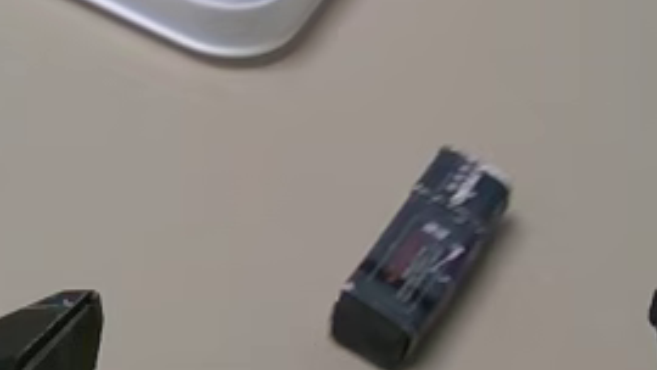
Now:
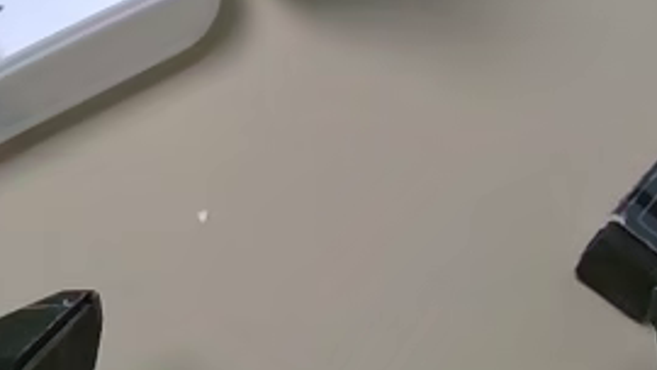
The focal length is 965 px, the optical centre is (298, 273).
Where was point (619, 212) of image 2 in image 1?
[350, 281]
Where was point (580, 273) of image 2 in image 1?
[335, 336]
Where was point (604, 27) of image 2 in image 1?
[339, 121]
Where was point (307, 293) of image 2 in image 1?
out of view
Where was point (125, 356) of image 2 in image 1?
out of view
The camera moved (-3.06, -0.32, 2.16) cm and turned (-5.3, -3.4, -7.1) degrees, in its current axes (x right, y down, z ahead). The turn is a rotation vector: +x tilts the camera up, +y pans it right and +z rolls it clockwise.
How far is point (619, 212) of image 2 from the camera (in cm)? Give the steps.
In image 1: (350, 281)
Lens distortion: small
Without the rotation = (350, 281) rotated by (5.3, 3.4, 7.1) degrees = (412, 202)
Parallax in x = 412 - 619 = -207 px
Pixels from centre = 412 - 298 = 114 px
Depth = (focal length · move right - pixels from centre · move ahead) / parallax = (965 · (-3.06) - 114 · 2.16) / (-207) = (-2952.9 - 246.24) / (-207) = -3199.14 / (-207) = 15.5 cm
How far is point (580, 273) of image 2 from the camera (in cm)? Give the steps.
In image 1: (335, 336)
Lens distortion: small
Without the rotation = (335, 336) rotated by (5.3, 3.4, 7.1) degrees = (390, 255)
Parallax in x = 390 - 580 = -190 px
Pixels from centre = 390 - 298 = 92 px
Depth = (focal length · move right - pixels from centre · move ahead) / parallax = (965 · (-3.06) - 92 · 2.16) / (-190) = (-2952.9 - 198.72) / (-190) = -3151.62 / (-190) = 16.6 cm
